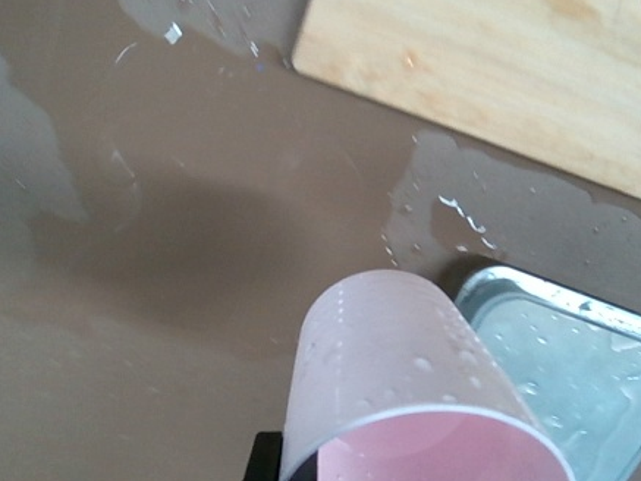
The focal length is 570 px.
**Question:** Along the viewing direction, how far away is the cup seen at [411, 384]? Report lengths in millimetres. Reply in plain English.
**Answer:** The camera sees the cup seen at [411, 384] at a depth of 119 mm.

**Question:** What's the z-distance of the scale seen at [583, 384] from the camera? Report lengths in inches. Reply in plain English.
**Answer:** The distance between the lens and the scale seen at [583, 384] is 12.1 in.

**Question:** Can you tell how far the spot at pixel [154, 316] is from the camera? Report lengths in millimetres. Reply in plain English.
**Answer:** The estimated depth of the spot at pixel [154, 316] from the camera is 316 mm.

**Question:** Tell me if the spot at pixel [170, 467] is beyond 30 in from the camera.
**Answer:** No

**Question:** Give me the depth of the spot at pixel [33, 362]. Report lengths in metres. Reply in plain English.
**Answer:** Looking through the camera, the spot at pixel [33, 362] is about 0.319 m away.

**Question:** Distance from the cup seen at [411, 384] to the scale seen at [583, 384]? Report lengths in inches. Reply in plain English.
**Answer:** A straight line from the scale seen at [583, 384] to the cup seen at [411, 384] would be 9.1 in long.

